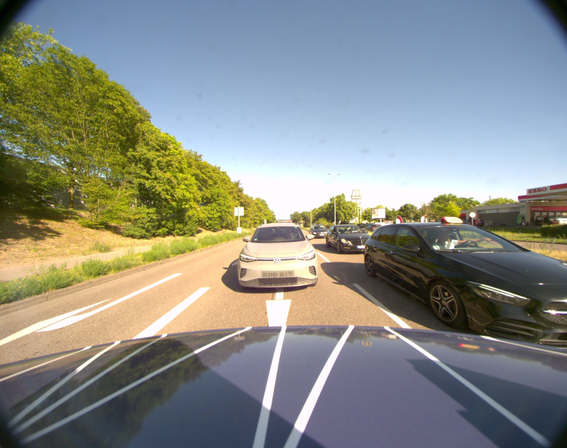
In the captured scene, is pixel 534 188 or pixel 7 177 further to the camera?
pixel 534 188

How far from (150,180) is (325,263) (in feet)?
46.5

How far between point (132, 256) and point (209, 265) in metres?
3.94

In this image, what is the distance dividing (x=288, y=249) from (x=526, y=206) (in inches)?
2010

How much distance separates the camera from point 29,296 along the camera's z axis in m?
4.31

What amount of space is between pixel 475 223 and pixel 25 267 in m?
55.7

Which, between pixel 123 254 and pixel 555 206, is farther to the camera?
pixel 555 206

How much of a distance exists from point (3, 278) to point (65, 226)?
755 cm

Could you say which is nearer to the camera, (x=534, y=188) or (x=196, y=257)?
(x=196, y=257)

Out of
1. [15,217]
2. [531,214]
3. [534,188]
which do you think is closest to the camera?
[15,217]

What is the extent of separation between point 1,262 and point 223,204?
22414 millimetres

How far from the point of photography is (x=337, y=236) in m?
10.9

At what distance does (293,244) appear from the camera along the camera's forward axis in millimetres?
5271

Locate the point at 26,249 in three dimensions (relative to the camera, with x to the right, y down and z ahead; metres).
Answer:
(-11.09, 1.01, 8.54)

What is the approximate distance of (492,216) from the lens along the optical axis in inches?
1581

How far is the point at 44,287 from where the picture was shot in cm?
466

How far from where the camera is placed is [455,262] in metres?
3.21

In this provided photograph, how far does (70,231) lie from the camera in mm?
11651

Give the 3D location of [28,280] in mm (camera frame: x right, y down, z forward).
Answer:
(-7658, 1611, 5943)

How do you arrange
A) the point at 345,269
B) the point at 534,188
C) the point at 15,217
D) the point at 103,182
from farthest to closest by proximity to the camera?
the point at 534,188 → the point at 103,182 → the point at 15,217 → the point at 345,269

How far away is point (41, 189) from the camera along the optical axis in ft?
33.9

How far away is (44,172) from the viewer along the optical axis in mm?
11682

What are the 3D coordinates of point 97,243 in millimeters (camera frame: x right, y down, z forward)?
(-10144, 927, 10807)
